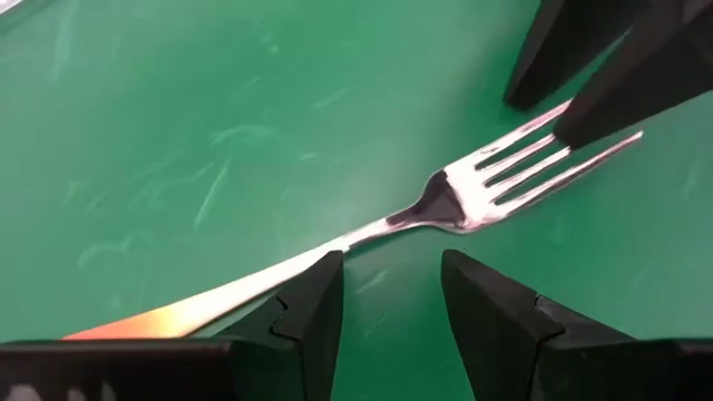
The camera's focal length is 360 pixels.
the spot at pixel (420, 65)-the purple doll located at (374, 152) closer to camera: Not in view
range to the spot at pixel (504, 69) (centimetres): 15
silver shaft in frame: Y
